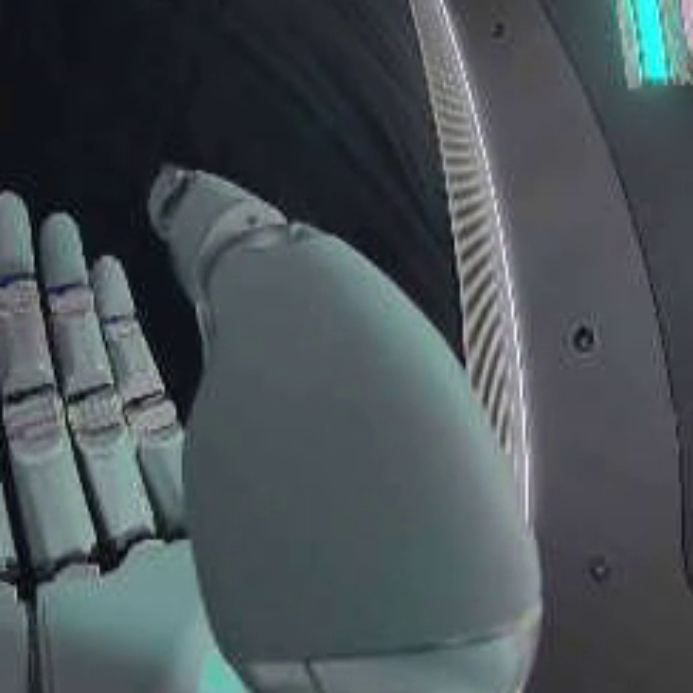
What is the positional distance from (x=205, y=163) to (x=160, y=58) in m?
0.19

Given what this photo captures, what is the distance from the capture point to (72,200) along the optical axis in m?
0.41

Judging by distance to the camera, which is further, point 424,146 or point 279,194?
point 424,146

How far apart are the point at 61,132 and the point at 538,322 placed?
1.44 m

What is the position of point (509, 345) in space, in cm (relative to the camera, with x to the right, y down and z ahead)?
(58.1, 0.2, 133.9)

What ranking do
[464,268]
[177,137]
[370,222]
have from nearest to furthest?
[177,137], [370,222], [464,268]

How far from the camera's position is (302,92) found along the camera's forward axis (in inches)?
34.42

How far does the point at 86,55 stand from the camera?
43.9cm

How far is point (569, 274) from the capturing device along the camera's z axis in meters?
1.29

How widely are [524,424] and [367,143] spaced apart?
881mm

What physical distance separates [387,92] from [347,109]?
1.141 ft

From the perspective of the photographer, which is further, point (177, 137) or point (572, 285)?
point (572, 285)

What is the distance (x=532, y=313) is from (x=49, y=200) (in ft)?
4.70

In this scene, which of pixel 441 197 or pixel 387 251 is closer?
pixel 387 251

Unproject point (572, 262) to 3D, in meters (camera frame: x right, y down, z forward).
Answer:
(0.825, -0.219, 1.296)

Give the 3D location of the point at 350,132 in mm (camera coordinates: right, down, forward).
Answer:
(29, -473, 1016)

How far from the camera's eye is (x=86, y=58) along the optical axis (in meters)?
0.44

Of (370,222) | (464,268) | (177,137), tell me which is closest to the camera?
(177,137)

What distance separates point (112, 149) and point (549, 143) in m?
1.58

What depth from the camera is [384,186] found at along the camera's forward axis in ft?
3.63

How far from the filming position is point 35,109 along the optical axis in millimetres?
371

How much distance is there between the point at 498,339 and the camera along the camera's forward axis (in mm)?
1337

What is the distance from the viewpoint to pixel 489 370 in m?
1.30
